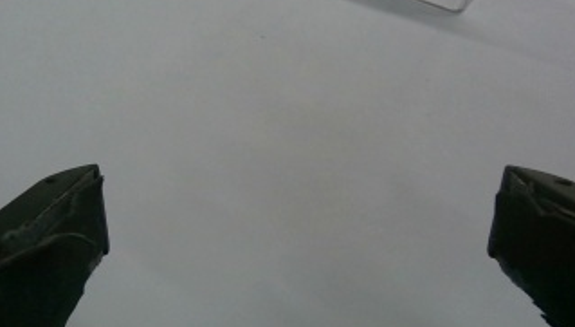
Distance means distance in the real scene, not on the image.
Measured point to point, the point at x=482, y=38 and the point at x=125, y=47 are 0.234 m apart.
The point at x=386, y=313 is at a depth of 0.167 m.
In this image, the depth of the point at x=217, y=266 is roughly 0.176 m.
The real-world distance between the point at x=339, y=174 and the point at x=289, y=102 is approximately 0.055 m.
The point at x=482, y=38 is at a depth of 0.258 m.
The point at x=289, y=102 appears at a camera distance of 0.229 m.
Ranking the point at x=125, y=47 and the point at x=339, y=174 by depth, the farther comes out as the point at x=125, y=47.
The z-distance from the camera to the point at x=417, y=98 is 0.231 m.
